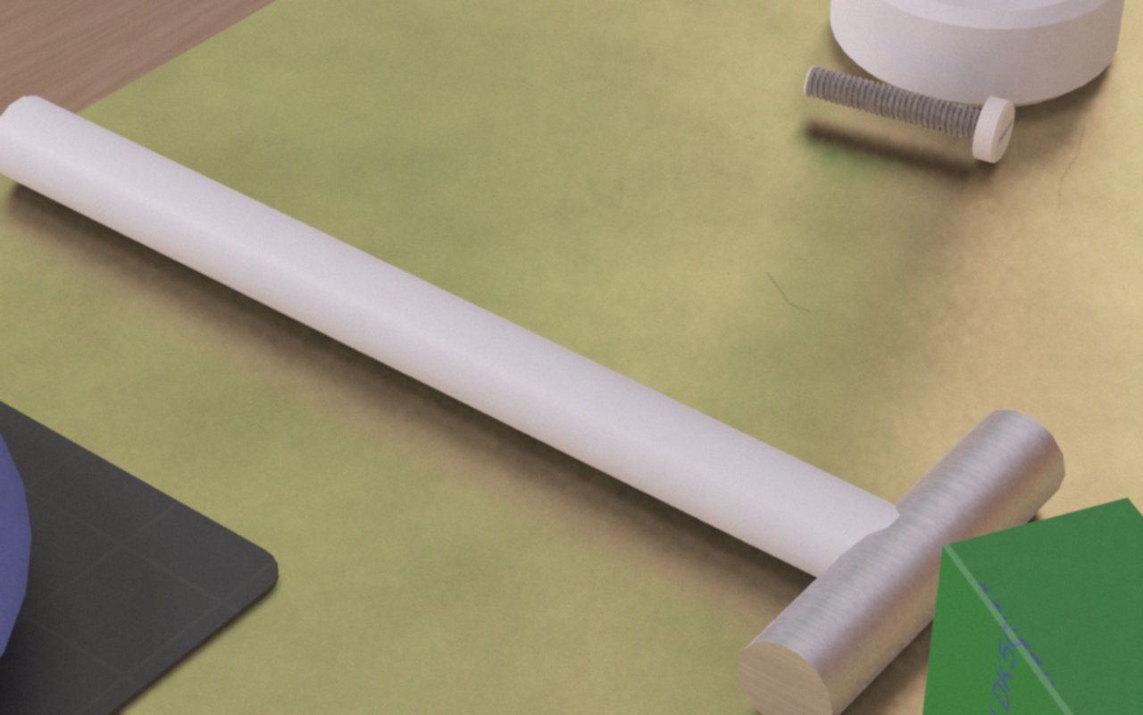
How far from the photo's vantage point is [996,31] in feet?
3.24

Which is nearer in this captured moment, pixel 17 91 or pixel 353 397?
pixel 353 397

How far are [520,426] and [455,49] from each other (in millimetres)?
195

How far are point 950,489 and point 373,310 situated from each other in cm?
16.6

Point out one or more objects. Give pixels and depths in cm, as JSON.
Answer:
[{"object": "hammer", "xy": [581, 409], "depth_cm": 85.7}]

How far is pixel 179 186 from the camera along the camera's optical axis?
3.033ft

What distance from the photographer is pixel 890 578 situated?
803 mm

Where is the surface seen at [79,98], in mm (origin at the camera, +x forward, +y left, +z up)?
(2663, 396, 208)

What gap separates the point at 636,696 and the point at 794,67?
11.15 inches

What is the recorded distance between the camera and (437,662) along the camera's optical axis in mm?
813

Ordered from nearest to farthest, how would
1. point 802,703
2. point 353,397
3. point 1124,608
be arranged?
1. point 1124,608
2. point 802,703
3. point 353,397

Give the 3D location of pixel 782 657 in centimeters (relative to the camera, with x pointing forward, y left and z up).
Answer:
(78.4, -5.0, -7.1)

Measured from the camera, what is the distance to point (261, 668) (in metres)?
0.81

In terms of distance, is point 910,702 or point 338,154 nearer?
point 910,702

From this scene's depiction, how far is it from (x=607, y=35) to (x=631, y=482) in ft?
0.74

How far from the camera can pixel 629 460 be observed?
85.0 centimetres

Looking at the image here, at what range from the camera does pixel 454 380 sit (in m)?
0.88

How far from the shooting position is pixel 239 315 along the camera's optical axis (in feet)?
3.02
